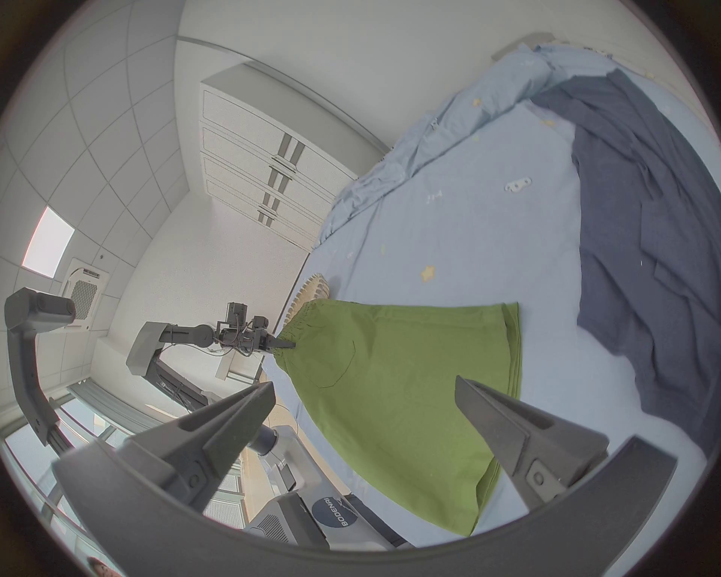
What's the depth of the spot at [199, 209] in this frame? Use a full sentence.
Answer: The estimated depth of the spot at [199, 209] from the camera is 288.2 cm.
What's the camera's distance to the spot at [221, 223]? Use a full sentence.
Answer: From where the picture was taken, the spot at [221, 223] is about 306.4 cm away.
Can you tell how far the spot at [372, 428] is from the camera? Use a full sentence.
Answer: The spot at [372, 428] has a depth from the camera of 26.7 cm.
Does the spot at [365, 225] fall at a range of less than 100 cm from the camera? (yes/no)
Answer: Yes
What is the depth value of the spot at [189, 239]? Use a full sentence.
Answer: The spot at [189, 239] sits 276.3 cm from the camera.
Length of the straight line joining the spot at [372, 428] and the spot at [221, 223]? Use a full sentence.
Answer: As the crow flies, the spot at [372, 428] to the spot at [221, 223] is 409.0 cm.
